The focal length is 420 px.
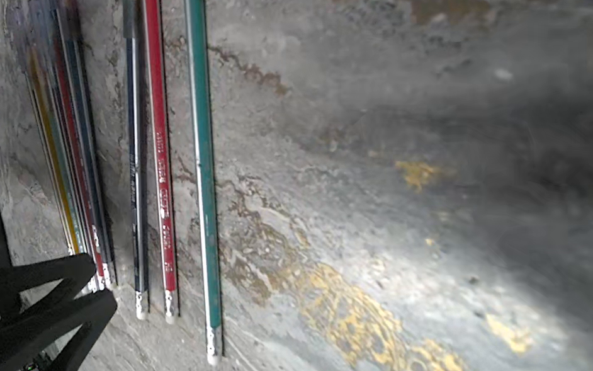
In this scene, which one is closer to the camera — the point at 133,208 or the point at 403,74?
the point at 403,74

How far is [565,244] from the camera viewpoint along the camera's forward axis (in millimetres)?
106

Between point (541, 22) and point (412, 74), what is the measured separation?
2.5 centimetres

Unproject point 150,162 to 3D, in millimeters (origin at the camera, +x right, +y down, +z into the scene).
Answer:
(-74, -11, 202)

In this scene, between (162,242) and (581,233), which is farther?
(162,242)

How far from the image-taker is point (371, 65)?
12.0 cm

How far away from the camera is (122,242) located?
0.803 feet

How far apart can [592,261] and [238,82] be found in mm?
101

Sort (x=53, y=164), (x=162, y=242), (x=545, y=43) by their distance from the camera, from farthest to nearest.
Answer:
(x=53, y=164)
(x=162, y=242)
(x=545, y=43)

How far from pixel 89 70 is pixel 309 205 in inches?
6.31

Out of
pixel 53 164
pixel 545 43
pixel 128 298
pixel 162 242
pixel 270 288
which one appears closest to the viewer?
pixel 545 43

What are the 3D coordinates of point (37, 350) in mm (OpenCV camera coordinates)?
(-120, 73, 174)

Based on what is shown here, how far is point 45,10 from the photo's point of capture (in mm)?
228

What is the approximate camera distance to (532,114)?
10.3 cm

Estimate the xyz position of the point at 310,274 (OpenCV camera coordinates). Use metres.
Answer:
(0.002, 0.028, 0.151)

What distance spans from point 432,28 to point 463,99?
17 mm

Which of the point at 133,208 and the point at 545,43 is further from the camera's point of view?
the point at 133,208

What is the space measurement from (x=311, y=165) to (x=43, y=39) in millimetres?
205

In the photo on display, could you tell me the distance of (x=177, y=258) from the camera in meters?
0.205

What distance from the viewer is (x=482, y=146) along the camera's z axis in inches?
4.33

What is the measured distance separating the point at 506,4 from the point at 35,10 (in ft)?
0.846

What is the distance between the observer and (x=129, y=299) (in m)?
0.257

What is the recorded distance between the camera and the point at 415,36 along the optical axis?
0.112 meters
